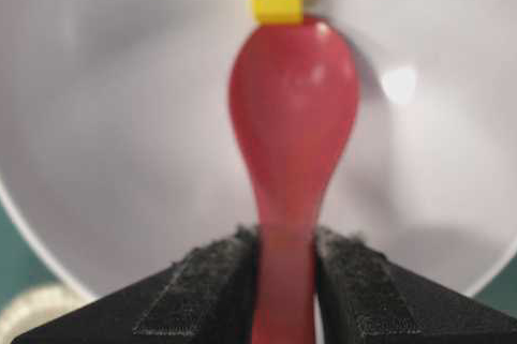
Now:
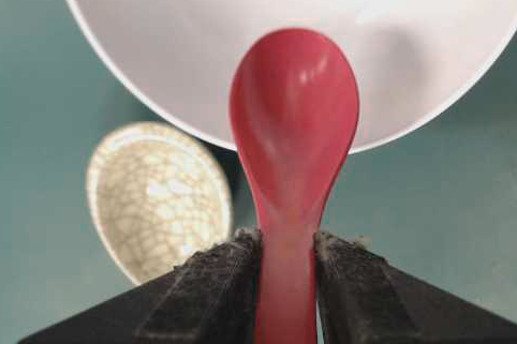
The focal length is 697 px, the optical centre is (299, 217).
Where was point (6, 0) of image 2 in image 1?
out of view
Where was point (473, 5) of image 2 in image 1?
[462, 200]
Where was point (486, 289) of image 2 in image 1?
out of view
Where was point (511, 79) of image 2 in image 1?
[499, 288]
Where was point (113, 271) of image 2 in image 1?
out of view
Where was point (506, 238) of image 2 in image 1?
out of view
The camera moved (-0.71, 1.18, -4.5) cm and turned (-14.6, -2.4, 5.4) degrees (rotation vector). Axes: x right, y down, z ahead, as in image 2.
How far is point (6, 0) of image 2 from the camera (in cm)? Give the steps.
Match in image 1: out of view, so can't triangulate
Depth ≈ 29.9 cm
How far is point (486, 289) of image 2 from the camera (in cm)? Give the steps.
Match in image 1: out of view, so can't triangulate
Depth ≈ 33.0 cm
